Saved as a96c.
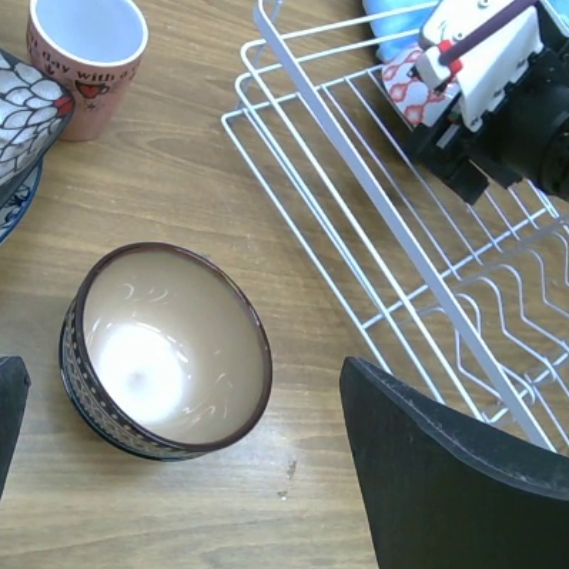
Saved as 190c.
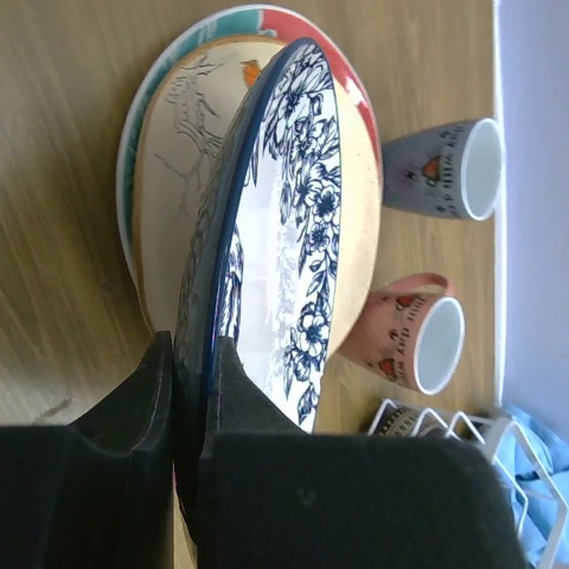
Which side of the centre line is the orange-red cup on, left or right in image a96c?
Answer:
left
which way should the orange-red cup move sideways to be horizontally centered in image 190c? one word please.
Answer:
left
